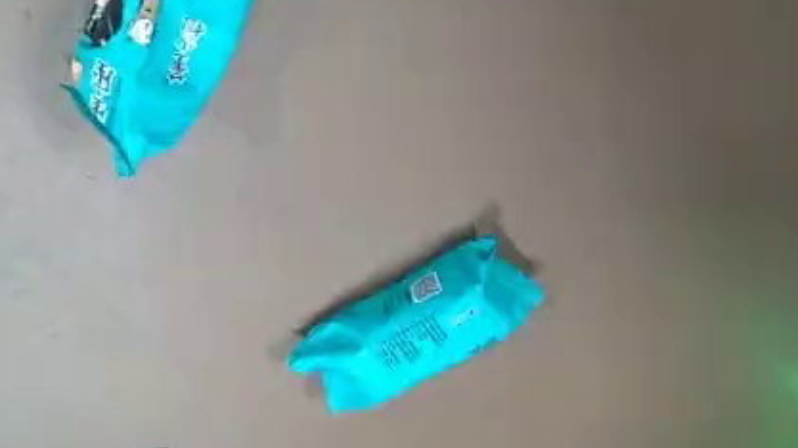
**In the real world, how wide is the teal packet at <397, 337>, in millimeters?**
I'd say 51 millimetres.

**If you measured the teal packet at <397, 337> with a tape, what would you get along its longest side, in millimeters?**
Maybe 116 millimetres.

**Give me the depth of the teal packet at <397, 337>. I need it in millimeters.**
Its depth is about 365 millimetres.

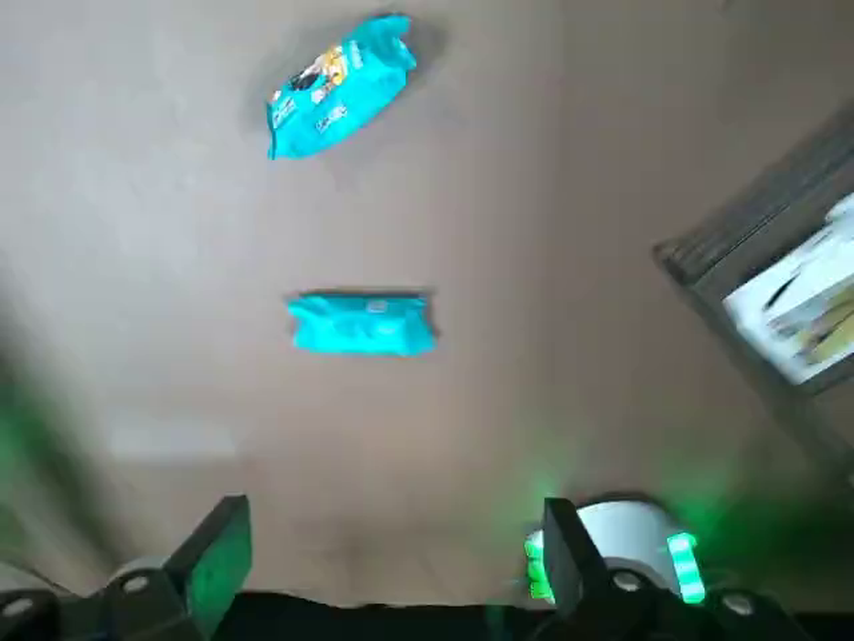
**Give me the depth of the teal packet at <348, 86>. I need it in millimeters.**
Its depth is about 338 millimetres.

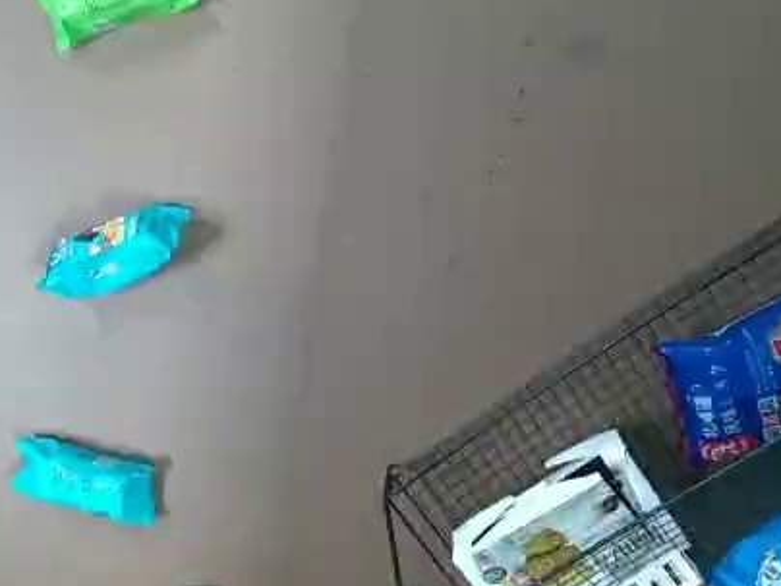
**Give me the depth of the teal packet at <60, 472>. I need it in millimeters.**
Its depth is about 627 millimetres.

